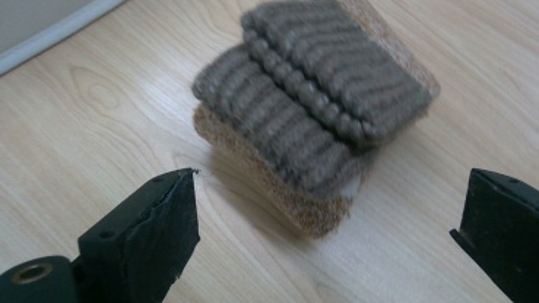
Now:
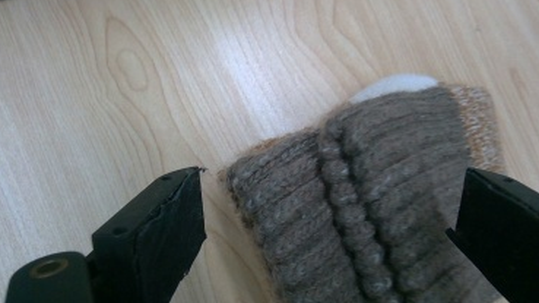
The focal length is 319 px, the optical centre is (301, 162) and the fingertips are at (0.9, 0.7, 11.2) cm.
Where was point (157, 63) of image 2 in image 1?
[120, 85]
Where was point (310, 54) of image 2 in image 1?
[233, 38]
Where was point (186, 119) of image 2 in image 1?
[158, 114]
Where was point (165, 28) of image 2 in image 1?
[118, 60]
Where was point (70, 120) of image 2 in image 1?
[68, 147]
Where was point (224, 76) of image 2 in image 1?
[175, 76]
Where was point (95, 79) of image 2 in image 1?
[77, 112]
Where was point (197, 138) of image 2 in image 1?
[172, 123]
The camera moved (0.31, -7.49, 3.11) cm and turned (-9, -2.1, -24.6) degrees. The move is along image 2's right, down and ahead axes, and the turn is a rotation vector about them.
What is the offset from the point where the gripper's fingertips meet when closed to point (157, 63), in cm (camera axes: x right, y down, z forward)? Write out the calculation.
Match in image 1: (120, 85)
Lens distortion: small
Corrected for the turn = (120, 85) rotated by (9, 2.1, 24.6) degrees = (184, -39)
Shift in y = -39 - 63 = -102 px
Pixels from centre = -39 - 162 = -201 px
Depth = (focal length * move down - pixels from centre * move ahead) / shift = (319 * (-7.49) - (-201) * 3.11) / (-102) = (-2389.31 - (-625.11)) / (-102) = -1764.2 / (-102) = 17.3 cm
Right of the camera = (x - centre x) * depth / focal length = (157 - 301) * 17.3 / 319 = -7.8 cm
Down from the camera = (y - centre y) * depth / focal length = (63 - 162) * 17.3 / 319 = -5.4 cm
From the fingertips = (right, down, depth) - fingertips = (-7.8, -5.4, 17.3) - (0.9, 0.7, 11.2) = (-8.7, -6.1, 6.1) cm
If I closed now, would that point be between the fingertips? no
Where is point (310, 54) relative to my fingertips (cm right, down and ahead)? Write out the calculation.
Match in image 1: (233, 38)
Lens distortion: small
Corrected for the turn = (233, 38) rotated by (9, 2.1, 24.6) degrees = (313, -38)
Shift in y = -38 - 54 = -92 px
Pixels from centre = -38 - 162 = -200 px
Depth = (focal length * move down - pixels from centre * move ahead) / shift = (319 * (-7.49) - (-200) * 3.11) / (-92) = (-2389.31 - (-622)) / (-92) = -1767.31 / (-92) = 19.2 cm
Right of the camera = (x - centre x) * depth / focal length = (310 - 301) * 19.2 / 319 = 0.5 cm
Down from the camera = (y - centre y) * depth / focal length = (54 - 162) * 19.2 / 319 = -6.5 cm
From the fingertips = (right, down, depth) - fingertips = (0.5, -6.5, 19.2) - (0.9, 0.7, 11.2) = (-0.4, -7.2, 8.0) cm
If I closed now, would that point be between the fingertips? no
